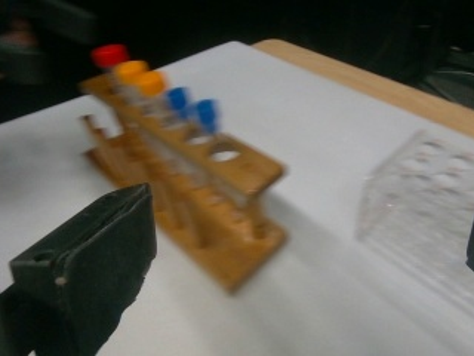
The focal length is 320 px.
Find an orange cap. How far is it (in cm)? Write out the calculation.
Pixel: (150, 80)
Endpoints: (139, 87), (163, 79)
Span in the image = √((163 − 139)² + (87 − 79)²) = 25 px
Physical span ≈ 1.8 cm
Depth = focal length × physical span / span in the image = 320 × 1.8 / 25 = 23.0 cm
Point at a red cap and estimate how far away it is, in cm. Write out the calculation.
Pixel: (108, 55)
Endpoints: (93, 61), (125, 50)
Span in the image = √((125 − 93)² + (61 − 50)²) = 34 px
Physical span ≈ 2.7 cm
Depth = focal length × physical span / span in the image = 320 × 2.7 / 34 = 25.4 cm
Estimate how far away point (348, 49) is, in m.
1.547
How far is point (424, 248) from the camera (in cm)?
23.8
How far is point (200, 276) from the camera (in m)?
0.254
